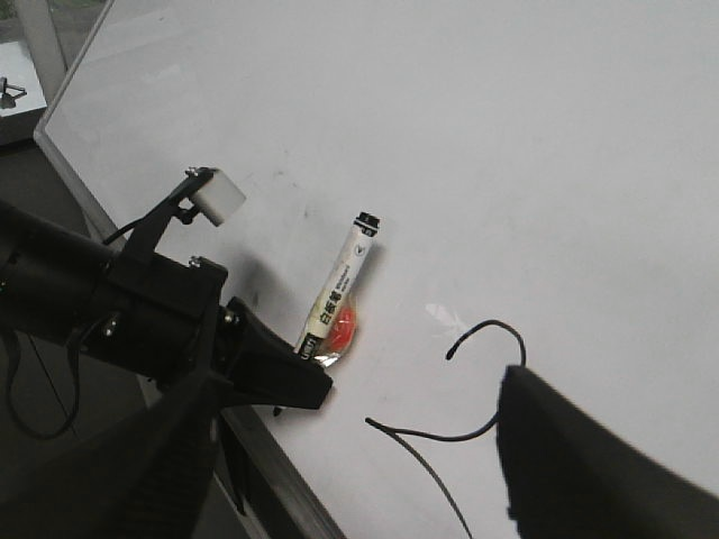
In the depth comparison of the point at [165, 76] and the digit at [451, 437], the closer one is the digit at [451, 437].
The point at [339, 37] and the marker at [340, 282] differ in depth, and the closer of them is the marker at [340, 282].
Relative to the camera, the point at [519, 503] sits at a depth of 4.0 inches.
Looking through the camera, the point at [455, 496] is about 11.0 inches away.
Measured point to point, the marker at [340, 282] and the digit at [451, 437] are 4.2 inches apart.
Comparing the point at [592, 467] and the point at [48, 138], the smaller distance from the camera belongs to the point at [592, 467].
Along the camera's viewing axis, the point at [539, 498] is 3.6 inches out.
